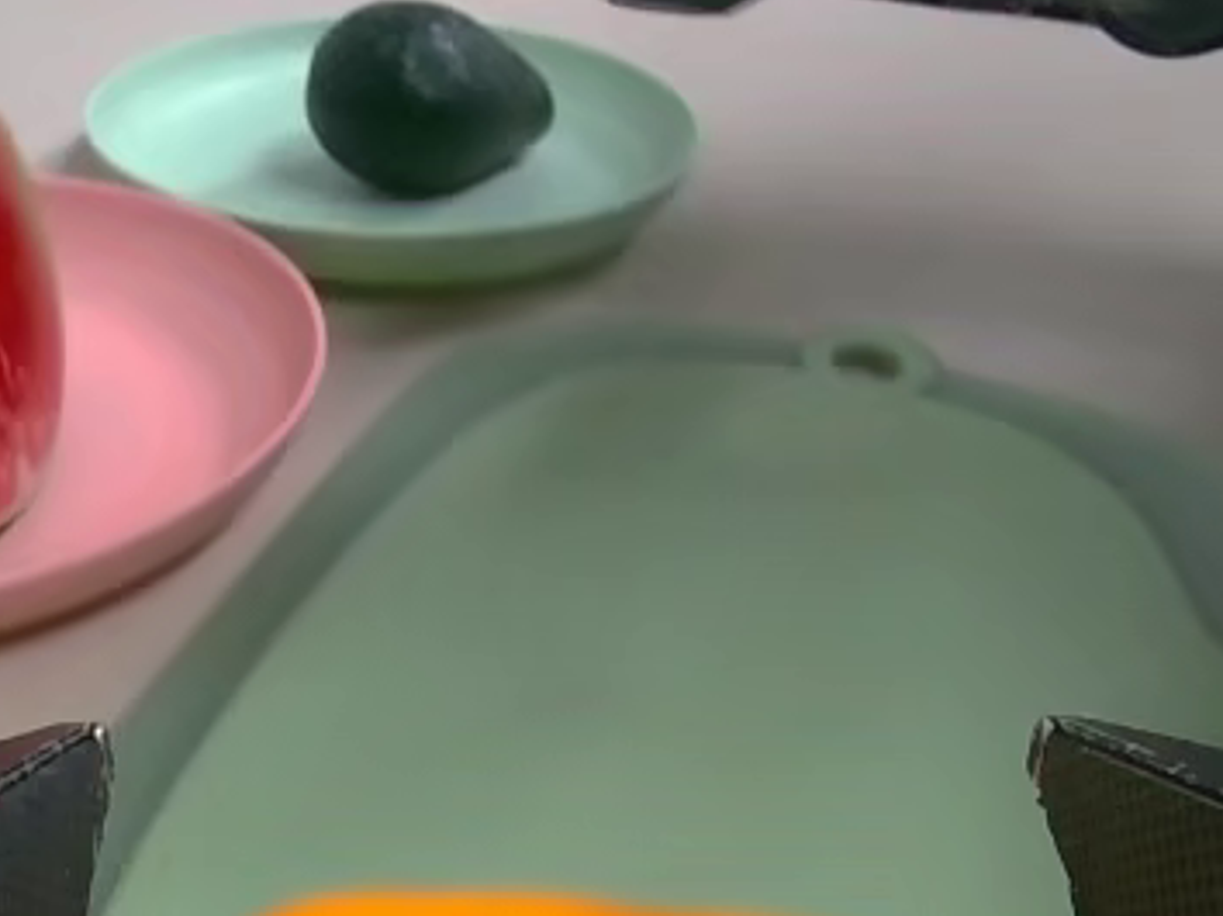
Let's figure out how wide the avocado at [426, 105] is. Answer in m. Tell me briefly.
The breadth of the avocado at [426, 105] is about 0.06 meters.

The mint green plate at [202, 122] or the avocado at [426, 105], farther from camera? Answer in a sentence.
Looking at the mint green plate at [202, 122] and the avocado at [426, 105], the one further back is the mint green plate.

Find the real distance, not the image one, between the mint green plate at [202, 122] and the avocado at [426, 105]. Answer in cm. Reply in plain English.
Straight-line distance, the mint green plate at [202, 122] to the avocado at [426, 105]: 10 centimeters.

